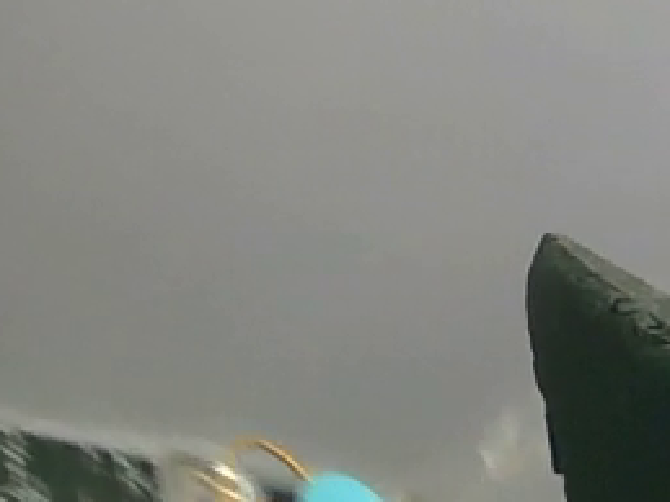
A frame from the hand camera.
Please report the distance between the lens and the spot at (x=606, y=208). 99.0 centimeters or so.
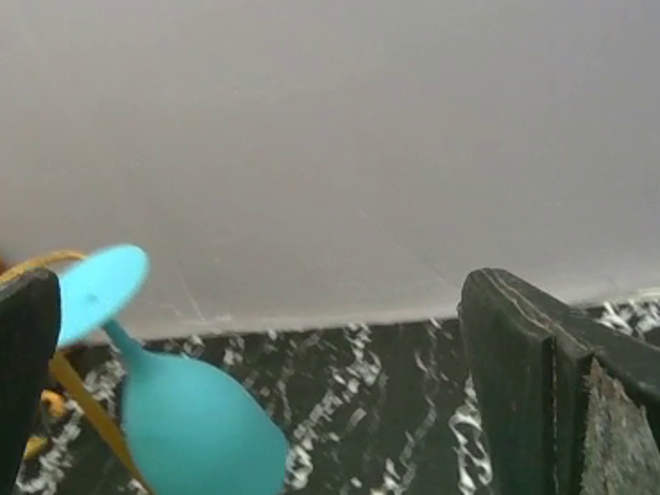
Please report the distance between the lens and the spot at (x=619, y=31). 55.5 centimeters or so.
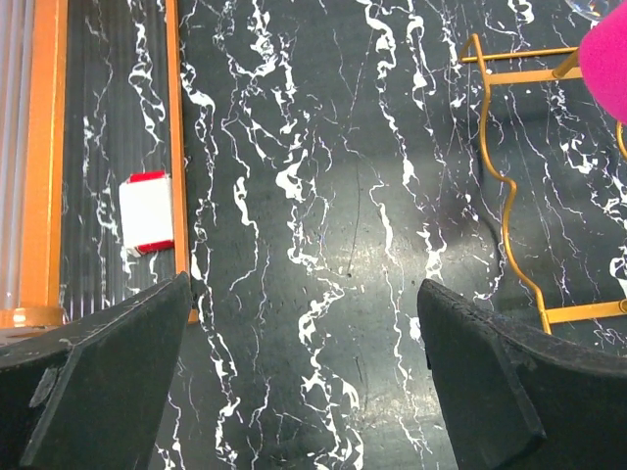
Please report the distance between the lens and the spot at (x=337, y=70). 43.2 centimeters or so.
